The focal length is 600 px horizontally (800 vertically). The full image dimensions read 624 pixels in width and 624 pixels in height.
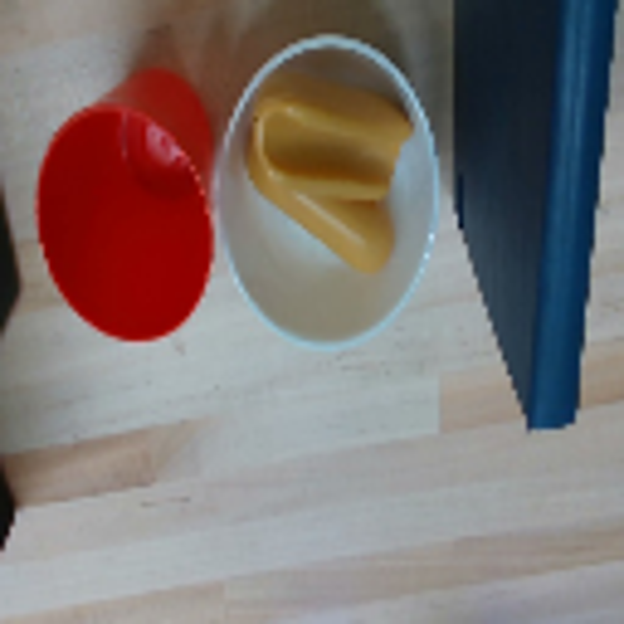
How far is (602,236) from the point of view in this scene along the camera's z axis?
0.342m

